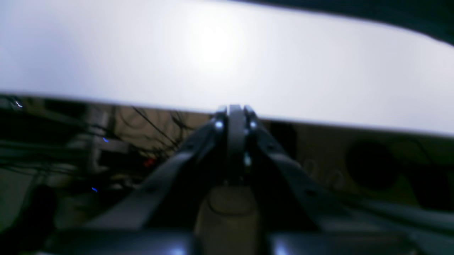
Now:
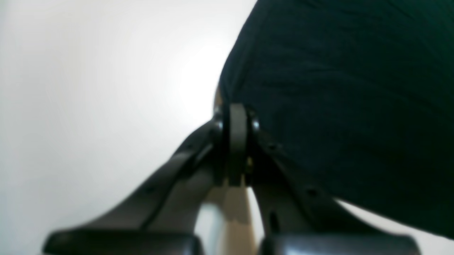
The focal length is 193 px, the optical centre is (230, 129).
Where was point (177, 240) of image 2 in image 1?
on the gripper
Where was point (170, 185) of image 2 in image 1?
on the gripper
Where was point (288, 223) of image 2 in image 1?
on the gripper
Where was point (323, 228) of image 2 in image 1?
on the gripper
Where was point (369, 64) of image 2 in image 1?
out of view
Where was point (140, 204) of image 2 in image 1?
on the gripper
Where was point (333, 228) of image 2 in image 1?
on the gripper
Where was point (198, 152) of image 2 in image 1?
on the gripper
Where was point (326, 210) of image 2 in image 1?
on the gripper
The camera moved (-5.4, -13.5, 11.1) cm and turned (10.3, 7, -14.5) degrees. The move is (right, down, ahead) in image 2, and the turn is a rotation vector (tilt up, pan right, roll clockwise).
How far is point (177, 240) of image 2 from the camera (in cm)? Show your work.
In image 1: it moves with the camera, so can't triangulate
Depth ~ 3.9 cm
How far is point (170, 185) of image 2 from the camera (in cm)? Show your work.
In image 1: it moves with the camera, so can't triangulate
Depth ~ 6.3 cm
